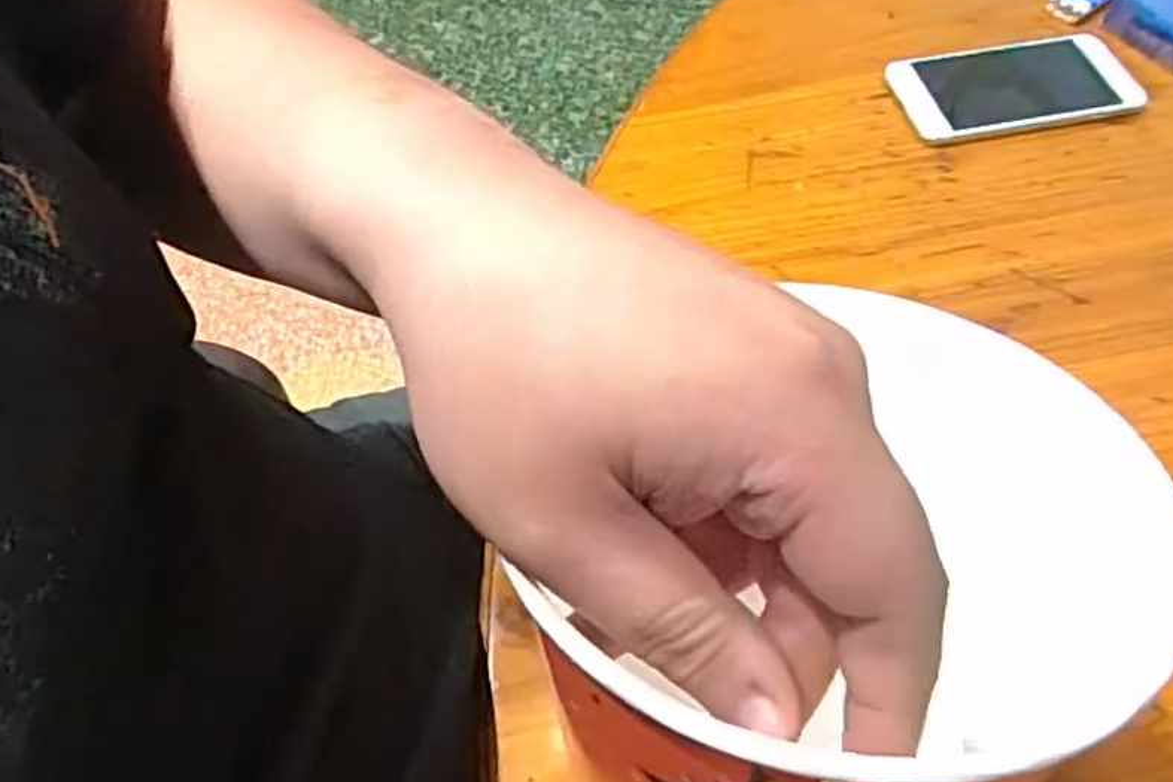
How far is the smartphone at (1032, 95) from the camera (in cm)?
50.0
